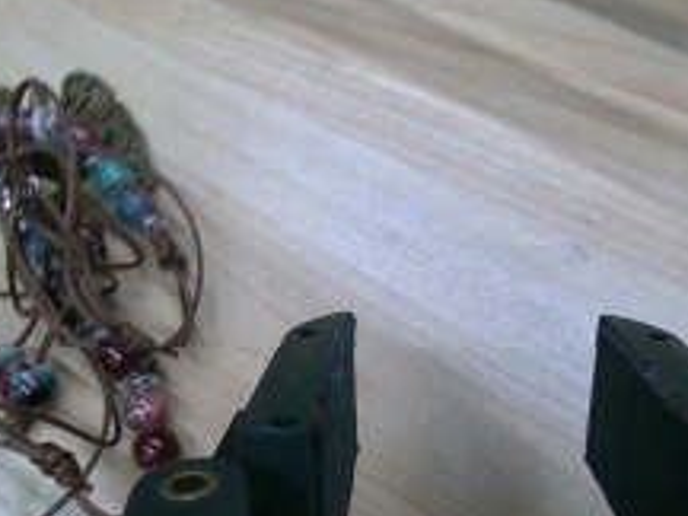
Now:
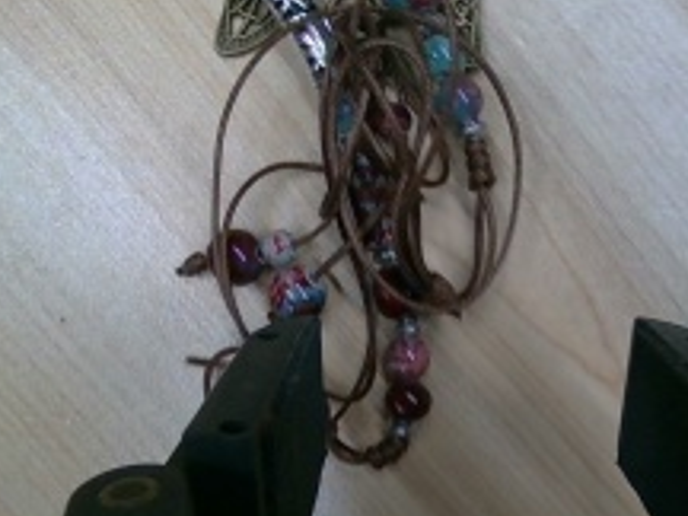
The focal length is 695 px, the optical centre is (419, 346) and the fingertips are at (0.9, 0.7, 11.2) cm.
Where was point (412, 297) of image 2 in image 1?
[128, 355]
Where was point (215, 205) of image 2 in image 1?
out of view
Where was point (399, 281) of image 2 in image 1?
[111, 346]
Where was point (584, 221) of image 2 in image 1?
[274, 269]
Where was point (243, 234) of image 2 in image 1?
out of view
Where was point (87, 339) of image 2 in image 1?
out of view
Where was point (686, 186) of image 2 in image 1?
[351, 219]
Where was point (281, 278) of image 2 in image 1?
[6, 371]
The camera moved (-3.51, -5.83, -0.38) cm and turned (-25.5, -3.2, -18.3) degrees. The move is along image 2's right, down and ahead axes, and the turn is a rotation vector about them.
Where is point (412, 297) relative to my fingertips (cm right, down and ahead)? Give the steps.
Match in image 1: (128, 355)
Lens distortion: small
Without the rotation = (128, 355) rotated by (25.5, 3.2, 18.3) degrees = (204, -67)
Parallax in y = -67 − 297 = -364 px
Pixels from centre = -67 − 346 = -413 px
Depth = (focal length × move down − pixels from centre × move ahead) ÷ parallax = (695 × (-5.83) − (-413) × (-0.38)) ÷ (-364) = (-4051.85 − 156.94) ÷ (-364) = -4208.79 ÷ (-364) = 11.6 cm
Right of the camera = (x − centre x) × depth ÷ focal length = (412 − 419) × 11.6 ÷ 695 = -0.1 cm
Down from the camera = (y − centre y) × depth ÷ focal length = (297 − 346) × 11.6 ÷ 695 = -0.8 cm
From the fingertips = (right, down, depth) − fingertips = (-0.1, -0.8, 11.6) − (0.9, 0.7, 11.2) = (-1.0, -1.5, 0.4) cm
Would the fingertips close on that exact spot? maybe
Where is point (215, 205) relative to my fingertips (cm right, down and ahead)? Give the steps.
Match in image 1: out of view, so can't triangulate
Depth ≈ 12.3 cm
Right of the camera = (x − centre x) × depth ÷ focal length = (215 − 419) × 12.3 ÷ 695 = -3.6 cm
Down from the camera = (y − centre y) × depth ÷ focal length = (205 − 346) × 12.3 ÷ 695 = -2.5 cm
From the fingertips = (right, down, depth) − fingertips = (-3.6, -2.5, 12.3) − (0.9, 0.7, 11.2) = (-4.5, -3.2, 1.1) cm
Would the fingertips close on that exact spot? no
